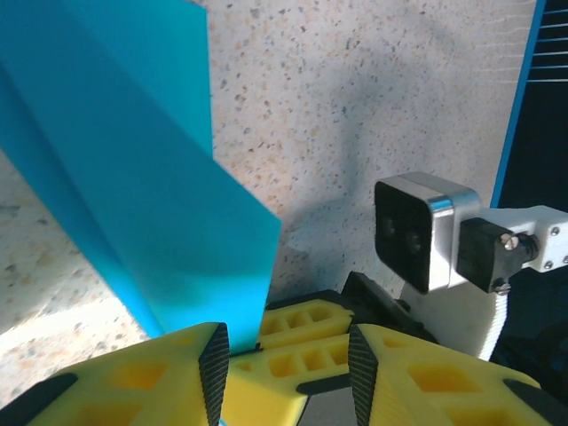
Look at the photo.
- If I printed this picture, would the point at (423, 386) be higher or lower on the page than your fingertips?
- lower
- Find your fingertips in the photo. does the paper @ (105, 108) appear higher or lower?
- higher
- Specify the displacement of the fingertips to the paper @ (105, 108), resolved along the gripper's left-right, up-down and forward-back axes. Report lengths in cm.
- 5.1 cm left, 5.5 cm up and 2.9 cm forward
